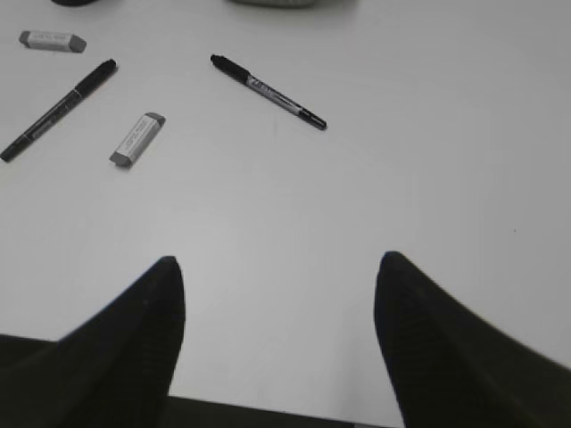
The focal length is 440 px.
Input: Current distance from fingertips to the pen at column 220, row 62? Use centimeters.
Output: 35.9 centimeters
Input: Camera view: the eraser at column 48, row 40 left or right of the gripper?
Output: left
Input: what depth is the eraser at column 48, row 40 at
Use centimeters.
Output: 44.8 centimeters
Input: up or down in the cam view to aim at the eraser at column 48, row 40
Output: up
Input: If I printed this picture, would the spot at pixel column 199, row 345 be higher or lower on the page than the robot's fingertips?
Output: lower
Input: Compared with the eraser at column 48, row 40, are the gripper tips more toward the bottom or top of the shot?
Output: bottom
